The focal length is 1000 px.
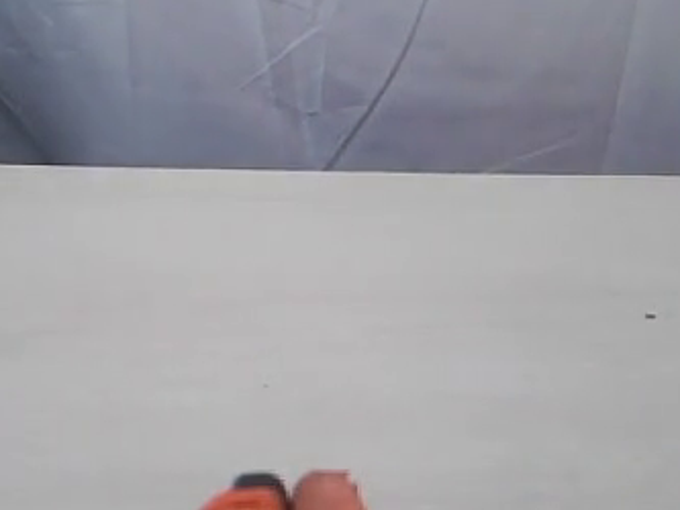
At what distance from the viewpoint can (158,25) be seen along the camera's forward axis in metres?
0.796

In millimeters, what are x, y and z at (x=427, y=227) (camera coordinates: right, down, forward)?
(56, -17, 643)

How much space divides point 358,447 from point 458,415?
0.181 feet

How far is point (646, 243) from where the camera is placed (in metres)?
0.647

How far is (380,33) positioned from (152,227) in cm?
29.1

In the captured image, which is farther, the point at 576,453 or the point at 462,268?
the point at 462,268

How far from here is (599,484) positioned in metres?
0.430

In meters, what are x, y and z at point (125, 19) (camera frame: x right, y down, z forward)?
(-0.170, -0.187, 0.794)

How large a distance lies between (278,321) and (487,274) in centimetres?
13.8

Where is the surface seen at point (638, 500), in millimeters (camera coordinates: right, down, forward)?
(123, 102, 423)

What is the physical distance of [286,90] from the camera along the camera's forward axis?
32.45 inches

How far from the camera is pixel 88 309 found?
1.711 feet

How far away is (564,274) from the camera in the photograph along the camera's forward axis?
23.67 inches

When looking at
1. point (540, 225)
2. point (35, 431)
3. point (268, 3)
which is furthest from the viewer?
point (268, 3)

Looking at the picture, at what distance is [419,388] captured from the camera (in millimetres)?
482

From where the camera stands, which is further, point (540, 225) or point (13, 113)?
point (13, 113)

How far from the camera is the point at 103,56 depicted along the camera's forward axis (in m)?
0.810

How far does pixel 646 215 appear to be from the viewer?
2.249ft

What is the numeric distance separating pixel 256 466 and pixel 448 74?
1.591 ft

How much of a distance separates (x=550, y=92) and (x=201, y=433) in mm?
513

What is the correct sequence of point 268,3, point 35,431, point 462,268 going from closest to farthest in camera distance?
point 35,431 < point 462,268 < point 268,3

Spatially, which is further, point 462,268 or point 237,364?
point 462,268

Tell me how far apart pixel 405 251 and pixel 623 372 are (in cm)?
15.3
